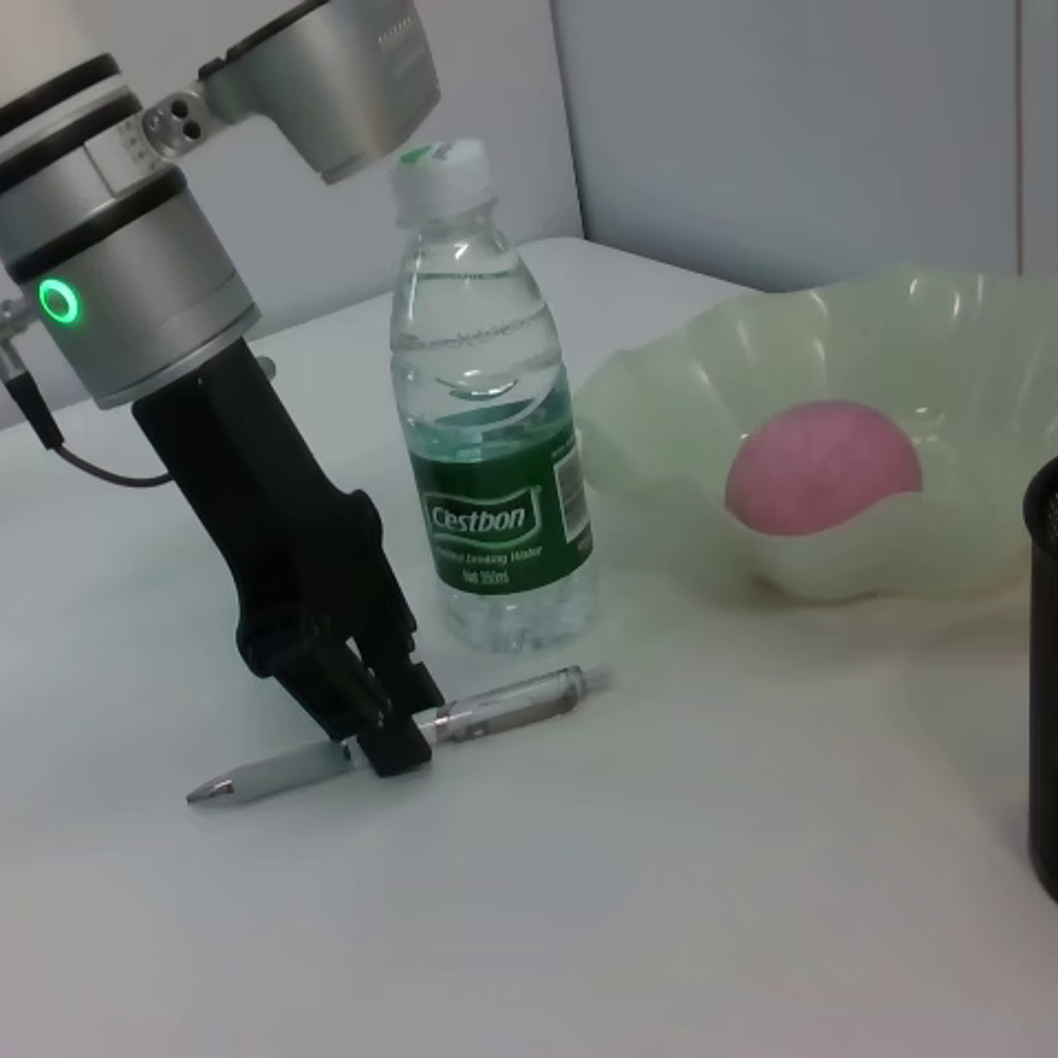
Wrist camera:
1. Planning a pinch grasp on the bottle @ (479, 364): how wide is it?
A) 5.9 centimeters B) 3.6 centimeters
A
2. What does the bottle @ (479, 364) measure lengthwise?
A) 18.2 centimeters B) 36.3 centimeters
A
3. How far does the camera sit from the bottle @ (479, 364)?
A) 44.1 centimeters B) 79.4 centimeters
A
